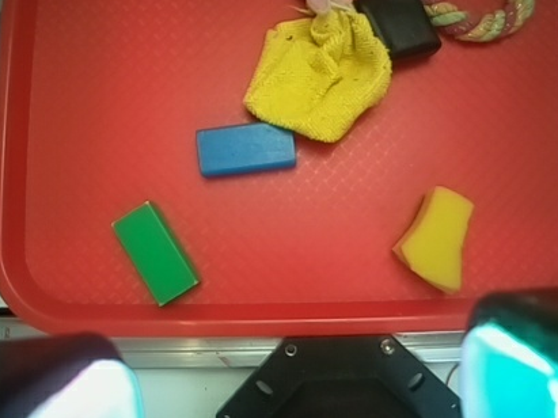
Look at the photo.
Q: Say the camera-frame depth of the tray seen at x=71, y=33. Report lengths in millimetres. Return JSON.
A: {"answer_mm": 299}
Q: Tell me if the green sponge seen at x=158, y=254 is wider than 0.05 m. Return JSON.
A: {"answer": false}
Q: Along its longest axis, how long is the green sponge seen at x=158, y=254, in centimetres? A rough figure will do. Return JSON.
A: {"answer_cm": 6}
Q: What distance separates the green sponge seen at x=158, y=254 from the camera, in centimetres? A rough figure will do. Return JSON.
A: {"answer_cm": 27}
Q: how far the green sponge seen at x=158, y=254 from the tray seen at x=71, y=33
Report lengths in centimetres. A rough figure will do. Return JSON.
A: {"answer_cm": 17}
